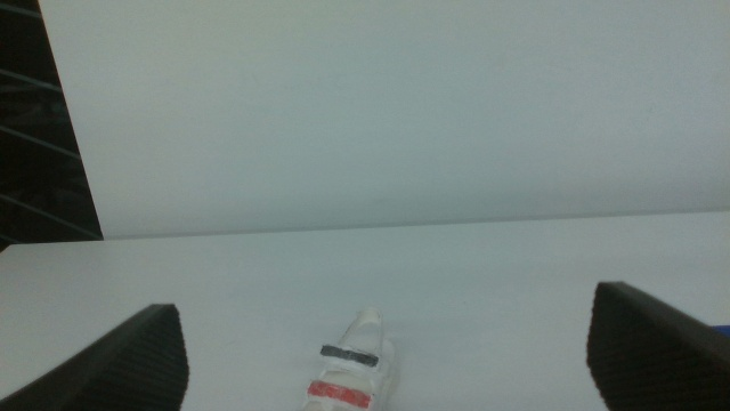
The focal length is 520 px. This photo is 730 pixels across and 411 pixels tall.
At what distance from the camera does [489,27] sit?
22.12 inches

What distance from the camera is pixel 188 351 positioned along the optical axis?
1.371ft

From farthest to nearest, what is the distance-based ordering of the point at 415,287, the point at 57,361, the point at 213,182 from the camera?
the point at 213,182, the point at 415,287, the point at 57,361

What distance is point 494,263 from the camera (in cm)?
52.8

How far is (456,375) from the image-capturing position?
15.18 inches

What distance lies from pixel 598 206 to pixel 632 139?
9.3 cm

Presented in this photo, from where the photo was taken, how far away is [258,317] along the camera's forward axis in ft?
1.488

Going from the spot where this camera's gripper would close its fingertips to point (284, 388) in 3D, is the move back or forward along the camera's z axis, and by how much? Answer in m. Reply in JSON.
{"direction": "forward", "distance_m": 0.259}

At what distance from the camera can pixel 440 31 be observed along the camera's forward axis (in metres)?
0.560

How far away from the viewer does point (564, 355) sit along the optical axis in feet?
1.319

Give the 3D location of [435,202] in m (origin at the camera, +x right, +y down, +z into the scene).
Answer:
(0.082, -0.007, 0.653)

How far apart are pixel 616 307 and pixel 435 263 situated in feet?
1.401

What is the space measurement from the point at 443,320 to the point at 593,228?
0.838ft

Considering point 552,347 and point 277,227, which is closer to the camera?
point 552,347

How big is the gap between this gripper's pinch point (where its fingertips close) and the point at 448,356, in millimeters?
304

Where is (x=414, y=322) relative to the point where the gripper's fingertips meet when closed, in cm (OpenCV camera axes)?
(3.4, 7.0, 32.5)

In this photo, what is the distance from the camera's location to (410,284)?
495mm

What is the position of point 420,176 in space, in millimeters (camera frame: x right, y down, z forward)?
(61, -39, 636)

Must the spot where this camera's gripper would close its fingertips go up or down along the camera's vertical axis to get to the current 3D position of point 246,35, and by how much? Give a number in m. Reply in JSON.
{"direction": "up", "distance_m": 0.211}

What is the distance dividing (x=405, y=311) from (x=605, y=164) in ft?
1.155

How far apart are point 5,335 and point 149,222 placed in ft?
0.728

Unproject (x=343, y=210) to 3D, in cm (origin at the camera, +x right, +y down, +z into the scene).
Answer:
(-3.4, 0.3, 65.0)

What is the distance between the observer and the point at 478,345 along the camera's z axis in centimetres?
41.6

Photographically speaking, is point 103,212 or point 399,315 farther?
point 103,212

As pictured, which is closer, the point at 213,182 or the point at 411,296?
the point at 411,296

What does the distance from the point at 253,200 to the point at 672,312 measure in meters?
0.575

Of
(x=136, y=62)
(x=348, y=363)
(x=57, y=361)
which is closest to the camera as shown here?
(x=348, y=363)
